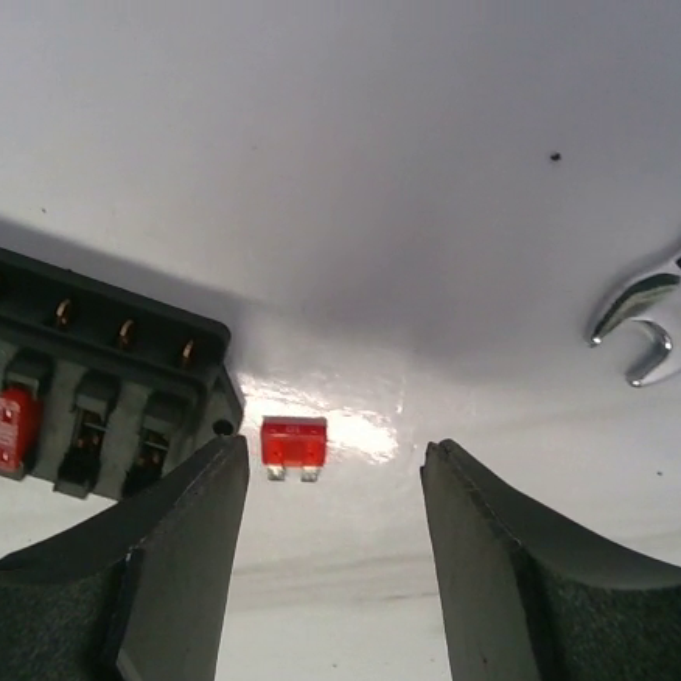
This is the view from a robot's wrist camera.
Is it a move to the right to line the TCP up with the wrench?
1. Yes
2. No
1.
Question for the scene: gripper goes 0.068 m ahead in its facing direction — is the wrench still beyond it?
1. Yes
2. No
2.
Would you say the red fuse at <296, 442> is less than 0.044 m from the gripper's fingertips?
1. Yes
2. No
1.
